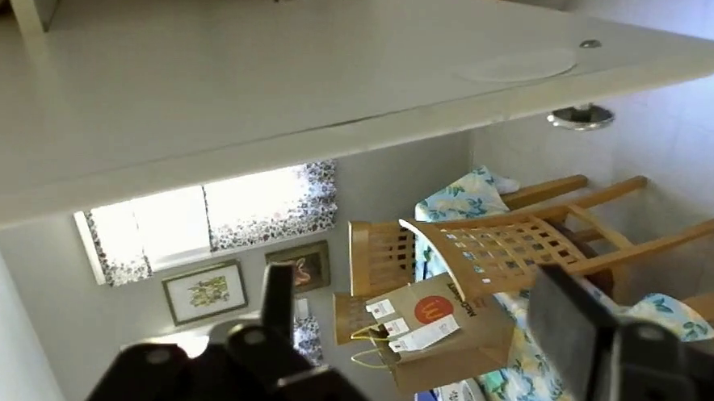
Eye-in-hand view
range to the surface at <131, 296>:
10.0 feet
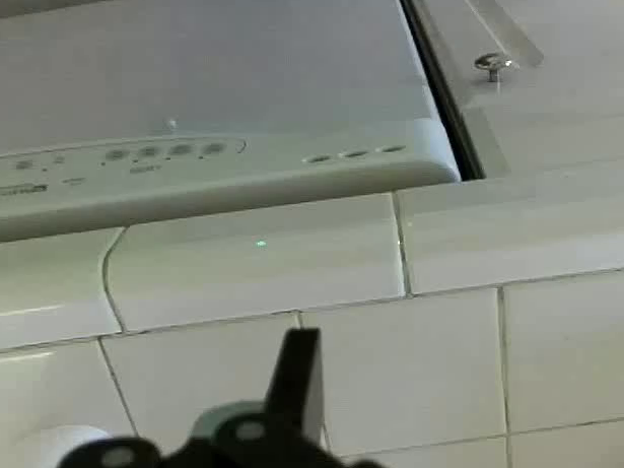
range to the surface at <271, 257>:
1.3 feet
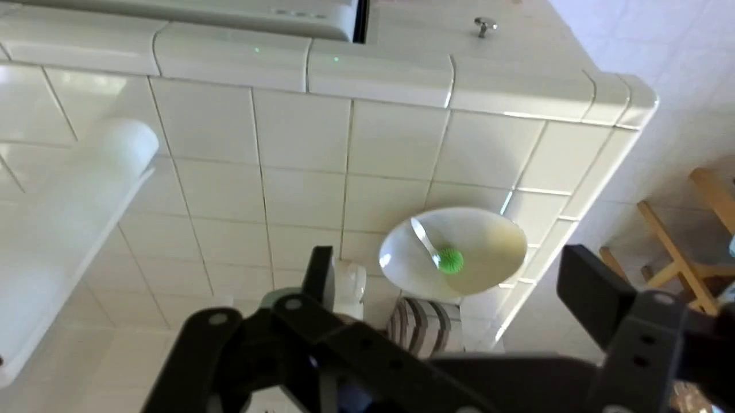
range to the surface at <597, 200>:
6.3 feet
